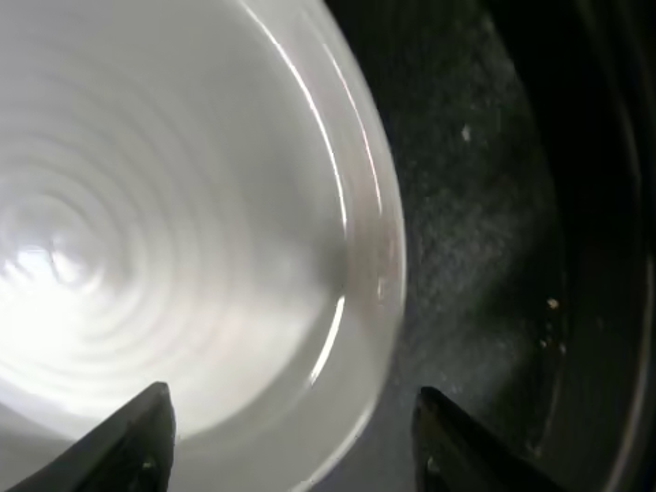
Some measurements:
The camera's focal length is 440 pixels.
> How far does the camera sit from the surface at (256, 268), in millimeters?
111 millimeters.
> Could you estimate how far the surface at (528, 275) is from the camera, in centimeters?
10.7 centimeters.
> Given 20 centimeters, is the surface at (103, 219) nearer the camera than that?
Yes.
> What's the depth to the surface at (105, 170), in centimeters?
10.4 centimeters.
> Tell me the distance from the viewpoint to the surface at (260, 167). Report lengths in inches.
4.0 inches.
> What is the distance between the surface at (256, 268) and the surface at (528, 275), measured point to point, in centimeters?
6.5 centimeters.
